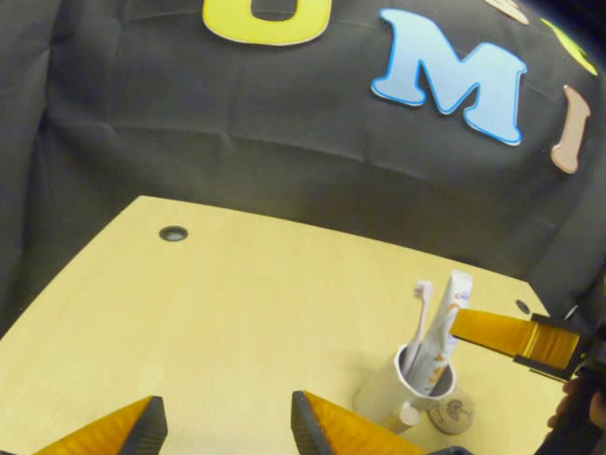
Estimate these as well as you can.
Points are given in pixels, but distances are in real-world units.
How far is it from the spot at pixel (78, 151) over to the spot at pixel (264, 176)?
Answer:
23.2 inches
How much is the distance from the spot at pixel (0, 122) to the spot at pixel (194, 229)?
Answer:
25.9 inches
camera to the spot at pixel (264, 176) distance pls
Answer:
29.3 inches
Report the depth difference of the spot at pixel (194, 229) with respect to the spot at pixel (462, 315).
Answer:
13.2 inches
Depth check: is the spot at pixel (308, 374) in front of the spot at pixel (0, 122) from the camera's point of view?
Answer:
yep
